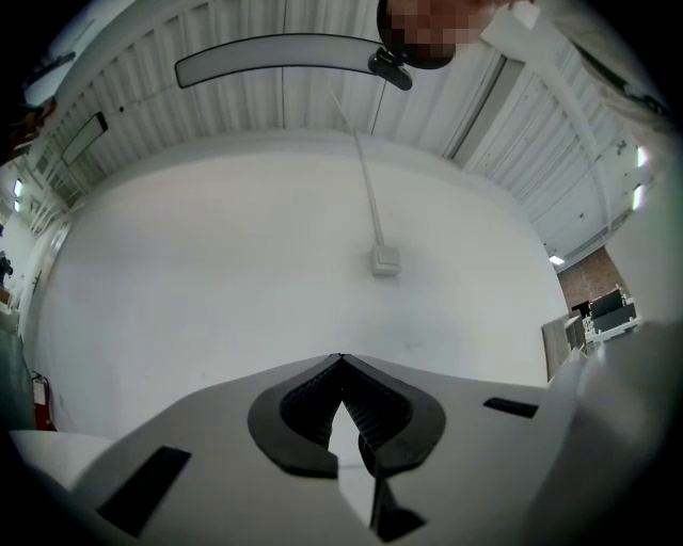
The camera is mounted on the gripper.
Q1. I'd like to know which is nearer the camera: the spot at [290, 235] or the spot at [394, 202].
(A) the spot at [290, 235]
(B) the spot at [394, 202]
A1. (A) the spot at [290, 235]

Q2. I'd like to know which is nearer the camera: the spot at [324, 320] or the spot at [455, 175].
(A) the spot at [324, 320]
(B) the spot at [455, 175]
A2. (A) the spot at [324, 320]

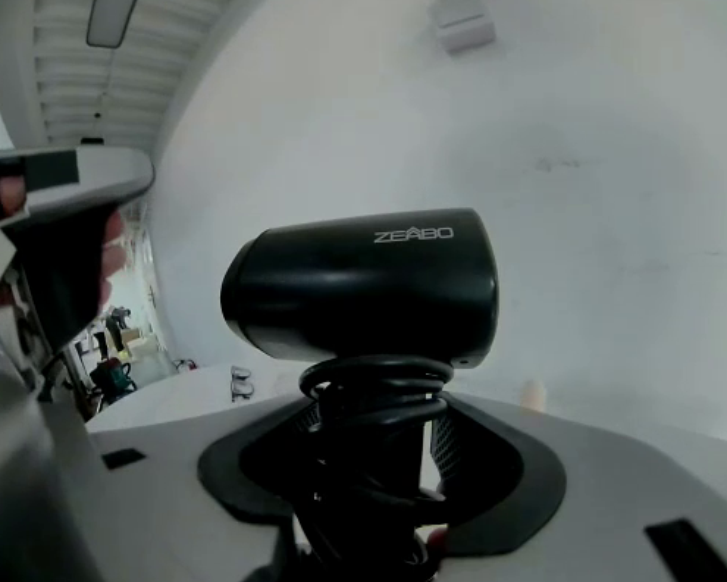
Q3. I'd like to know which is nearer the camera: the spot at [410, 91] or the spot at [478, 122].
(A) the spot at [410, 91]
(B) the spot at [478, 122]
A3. (B) the spot at [478, 122]

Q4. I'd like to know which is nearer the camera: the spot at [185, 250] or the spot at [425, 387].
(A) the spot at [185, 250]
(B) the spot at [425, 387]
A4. (B) the spot at [425, 387]

